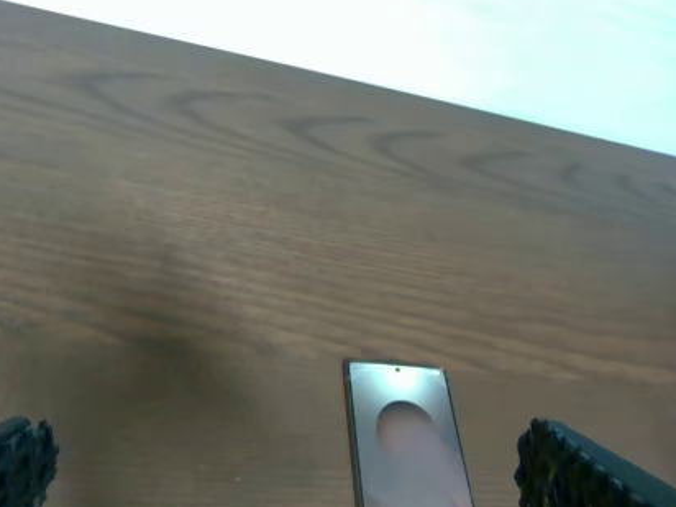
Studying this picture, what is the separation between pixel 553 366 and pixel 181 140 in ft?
1.196

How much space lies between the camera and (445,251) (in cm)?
48.9

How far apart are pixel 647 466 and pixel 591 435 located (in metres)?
0.049

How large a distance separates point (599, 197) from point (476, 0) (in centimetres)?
26.3

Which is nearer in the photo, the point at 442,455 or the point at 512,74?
the point at 442,455

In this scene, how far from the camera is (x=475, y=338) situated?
43.9 centimetres

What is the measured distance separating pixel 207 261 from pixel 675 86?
0.606m

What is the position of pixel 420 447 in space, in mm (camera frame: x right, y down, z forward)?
(53, 127, 354)

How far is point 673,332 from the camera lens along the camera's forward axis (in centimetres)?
53.8

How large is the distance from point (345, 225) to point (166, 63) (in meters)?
0.240

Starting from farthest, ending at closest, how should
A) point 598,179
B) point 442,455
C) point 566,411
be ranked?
point 598,179 > point 566,411 > point 442,455

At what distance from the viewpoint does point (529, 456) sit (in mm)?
105

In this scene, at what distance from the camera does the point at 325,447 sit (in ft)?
1.104

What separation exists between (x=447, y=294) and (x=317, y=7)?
0.309 meters

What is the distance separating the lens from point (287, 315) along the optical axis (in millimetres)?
385

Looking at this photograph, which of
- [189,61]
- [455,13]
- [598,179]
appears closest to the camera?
[189,61]

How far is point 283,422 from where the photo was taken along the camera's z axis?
33.5cm

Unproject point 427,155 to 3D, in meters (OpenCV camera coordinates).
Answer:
(0.091, -0.102, 0.569)

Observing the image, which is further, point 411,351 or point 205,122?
point 205,122

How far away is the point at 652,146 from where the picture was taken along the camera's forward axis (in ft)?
2.465

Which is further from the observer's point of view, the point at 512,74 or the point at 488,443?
the point at 512,74

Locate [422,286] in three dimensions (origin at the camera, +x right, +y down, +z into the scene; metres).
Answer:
(0.069, 0.027, 0.453)

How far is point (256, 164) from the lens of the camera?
0.467m
